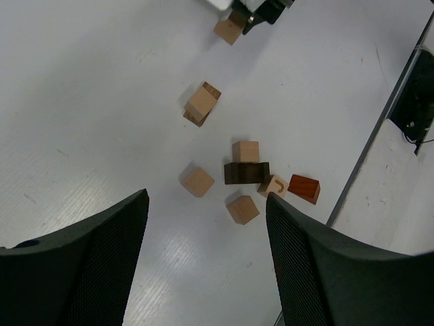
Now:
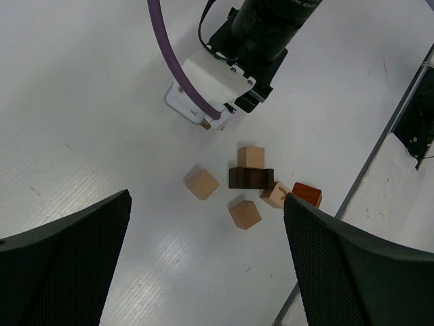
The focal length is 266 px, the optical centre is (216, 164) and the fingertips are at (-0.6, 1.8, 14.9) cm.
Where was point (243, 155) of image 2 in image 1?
[237, 150]
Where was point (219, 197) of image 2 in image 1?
[215, 193]
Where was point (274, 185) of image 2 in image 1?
[270, 179]
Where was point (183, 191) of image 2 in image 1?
[179, 190]
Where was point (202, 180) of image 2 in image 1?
[197, 178]
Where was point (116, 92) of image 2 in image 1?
[106, 94]
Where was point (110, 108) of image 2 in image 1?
[101, 111]
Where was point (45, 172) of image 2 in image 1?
[39, 178]
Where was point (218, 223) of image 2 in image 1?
[216, 220]
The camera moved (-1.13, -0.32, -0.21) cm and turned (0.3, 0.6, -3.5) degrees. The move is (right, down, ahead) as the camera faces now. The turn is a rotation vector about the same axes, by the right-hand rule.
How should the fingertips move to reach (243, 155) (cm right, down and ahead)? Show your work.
Match in image 1: (237, 150)
Lens distortion: small
Corrected for the turn = (237, 150) rotated by (-0.3, -0.6, 3.5) degrees = (235, 153)
Shift in x = 235 - 243 = -8 px, too small to triangulate
Depth by eye ≈ 38.7 cm
Right of the camera = (x - centre x) * depth / focal length = (243 - 216) * 38.7 / 266 = 3.9 cm
Down from the camera = (y - centre y) * depth / focal length = (155 - 164) * 38.7 / 266 = -1.3 cm
From the fingertips = (right, down, depth) - fingertips = (3.9, -1.3, 38.7) - (-0.6, 1.8, 14.9) = (4.5, -3.1, 23.8) cm
Is that point where the fingertips would close? no
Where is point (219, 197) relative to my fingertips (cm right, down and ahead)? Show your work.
Match in image 1: (215, 193)
Lens distortion: small
Corrected for the turn = (215, 193) rotated by (-0.3, -0.6, 3.5) degrees = (210, 194)
Shift in x = 210 - 219 = -9 px, too small to triangulate
Depth by eye ≈ 38.8 cm
Right of the camera = (x - centre x) * depth / focal length = (219 - 216) * 38.8 / 266 = 0.4 cm
Down from the camera = (y - centre y) * depth / focal length = (197 - 164) * 38.8 / 266 = 4.8 cm
From the fingertips = (right, down, depth) - fingertips = (0.4, 4.8, 38.8) - (-0.6, 1.8, 14.9) = (1.0, 3.0, 23.9) cm
Is that point where the fingertips would close? no
